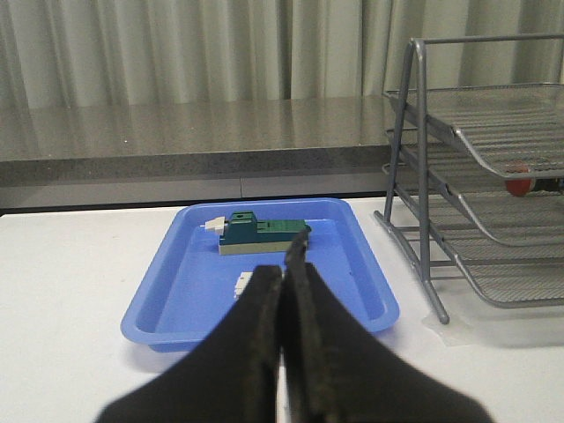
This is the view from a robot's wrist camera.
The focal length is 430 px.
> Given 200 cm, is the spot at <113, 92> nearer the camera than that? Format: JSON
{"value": true}
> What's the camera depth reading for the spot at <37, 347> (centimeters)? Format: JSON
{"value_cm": 42.5}
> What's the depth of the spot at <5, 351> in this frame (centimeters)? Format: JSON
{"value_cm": 42.1}
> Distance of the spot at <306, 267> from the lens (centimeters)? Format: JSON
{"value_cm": 11.3}
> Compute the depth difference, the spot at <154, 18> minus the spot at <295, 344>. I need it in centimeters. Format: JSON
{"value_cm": 114.8}
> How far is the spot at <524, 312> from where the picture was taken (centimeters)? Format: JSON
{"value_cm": 44.5}
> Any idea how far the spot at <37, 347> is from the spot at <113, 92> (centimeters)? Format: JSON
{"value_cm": 102.0}
